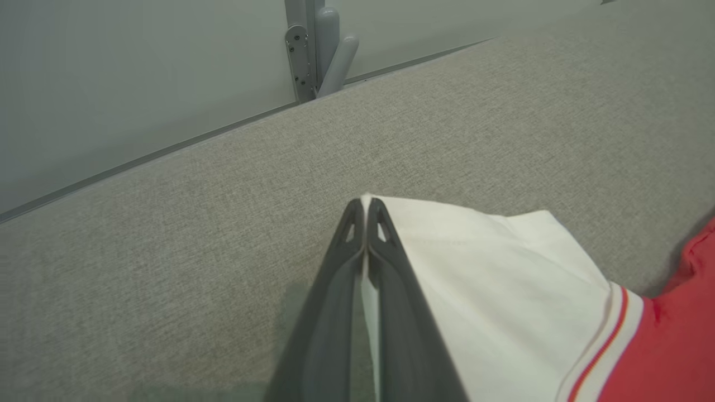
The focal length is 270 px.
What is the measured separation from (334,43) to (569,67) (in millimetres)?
346

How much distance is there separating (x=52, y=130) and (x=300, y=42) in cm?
36.9

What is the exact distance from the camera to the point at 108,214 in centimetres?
15.4

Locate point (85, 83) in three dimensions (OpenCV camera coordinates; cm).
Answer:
(-34.4, -13.8, 32.7)

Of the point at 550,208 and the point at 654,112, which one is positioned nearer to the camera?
the point at 550,208

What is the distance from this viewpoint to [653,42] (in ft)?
0.981

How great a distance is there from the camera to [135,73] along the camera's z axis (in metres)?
0.348

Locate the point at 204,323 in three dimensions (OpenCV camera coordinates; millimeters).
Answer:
(-72, 62, 127)

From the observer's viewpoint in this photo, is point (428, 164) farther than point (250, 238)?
Yes

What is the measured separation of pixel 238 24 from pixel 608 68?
17.03 inches

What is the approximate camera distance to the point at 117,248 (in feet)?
0.469

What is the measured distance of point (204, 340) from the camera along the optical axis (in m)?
0.124

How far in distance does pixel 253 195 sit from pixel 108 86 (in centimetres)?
35.2

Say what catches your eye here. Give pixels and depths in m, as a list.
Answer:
- white sleeve [491,268]: 0.144 m
- grey metal post [313,51]: 0.448 m

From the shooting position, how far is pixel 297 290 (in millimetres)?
137

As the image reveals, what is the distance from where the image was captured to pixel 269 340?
126mm

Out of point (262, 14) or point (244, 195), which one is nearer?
point (244, 195)

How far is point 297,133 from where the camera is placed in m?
0.191
